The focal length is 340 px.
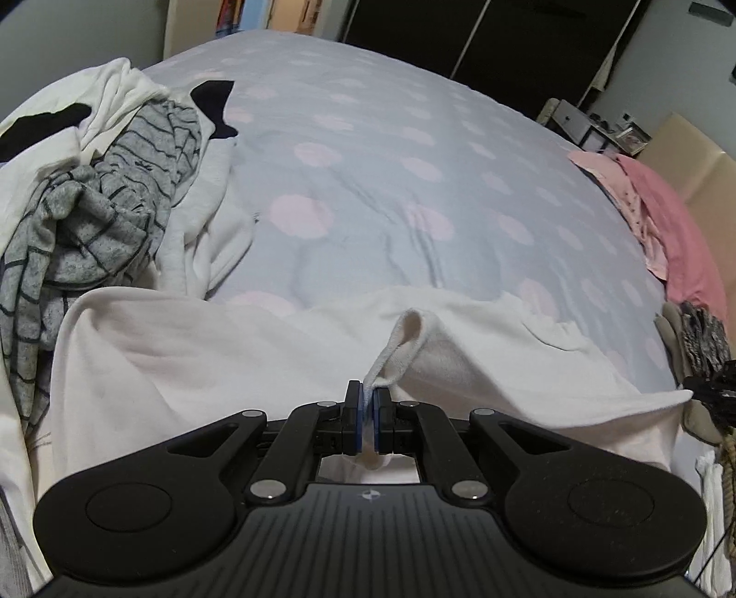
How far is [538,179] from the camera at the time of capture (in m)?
0.741

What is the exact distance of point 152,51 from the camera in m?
1.121

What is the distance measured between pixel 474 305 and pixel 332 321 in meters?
0.149

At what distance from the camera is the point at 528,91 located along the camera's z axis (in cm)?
182.7

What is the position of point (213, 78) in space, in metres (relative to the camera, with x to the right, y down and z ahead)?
(-0.350, -0.507, 0.577)

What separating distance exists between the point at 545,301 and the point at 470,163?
13.81 inches

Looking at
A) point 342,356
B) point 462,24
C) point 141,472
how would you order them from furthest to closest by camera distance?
point 462,24
point 342,356
point 141,472

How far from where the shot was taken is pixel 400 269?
375 mm

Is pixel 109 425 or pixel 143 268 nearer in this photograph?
pixel 109 425

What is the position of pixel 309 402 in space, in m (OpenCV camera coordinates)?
(-0.048, 0.073, 0.255)

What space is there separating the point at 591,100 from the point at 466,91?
150.5cm

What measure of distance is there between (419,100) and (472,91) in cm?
54.4

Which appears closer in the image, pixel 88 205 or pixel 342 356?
pixel 88 205

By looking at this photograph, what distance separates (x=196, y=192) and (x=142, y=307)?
16.5cm

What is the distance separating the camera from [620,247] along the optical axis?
0.715m

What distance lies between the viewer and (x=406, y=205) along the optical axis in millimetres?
457

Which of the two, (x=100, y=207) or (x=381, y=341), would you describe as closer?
(x=100, y=207)

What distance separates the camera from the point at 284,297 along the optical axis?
304mm

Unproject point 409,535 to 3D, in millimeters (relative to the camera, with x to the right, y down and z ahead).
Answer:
(6, 39, 49)

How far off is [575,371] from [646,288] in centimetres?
50.6

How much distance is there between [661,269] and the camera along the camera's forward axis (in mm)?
719

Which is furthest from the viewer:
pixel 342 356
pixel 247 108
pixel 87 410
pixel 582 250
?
pixel 582 250

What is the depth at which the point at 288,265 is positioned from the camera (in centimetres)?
32.8
